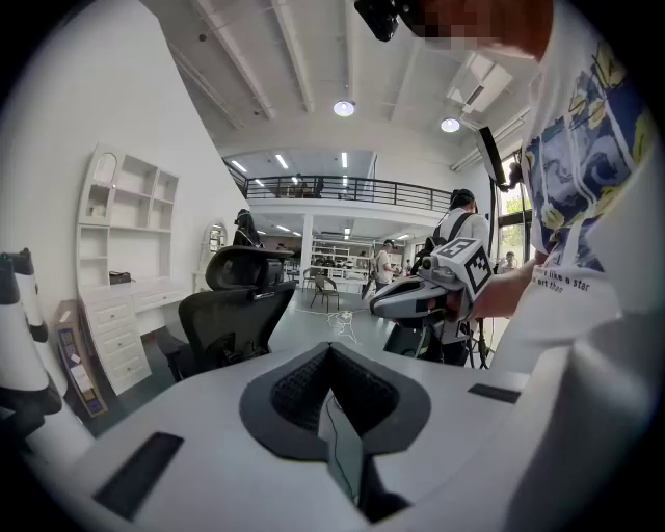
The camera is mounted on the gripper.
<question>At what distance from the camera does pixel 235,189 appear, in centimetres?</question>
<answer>Approx. 239.1 centimetres</answer>
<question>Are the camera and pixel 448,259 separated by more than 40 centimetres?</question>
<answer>No</answer>
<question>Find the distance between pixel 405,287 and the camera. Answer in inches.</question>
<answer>Approx. 10.2 inches</answer>
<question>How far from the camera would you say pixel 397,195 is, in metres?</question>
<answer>Approx. 4.217 metres</answer>
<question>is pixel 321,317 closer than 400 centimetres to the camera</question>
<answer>Yes</answer>
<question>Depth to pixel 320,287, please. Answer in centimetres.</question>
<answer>Approx. 294.5 centimetres</answer>
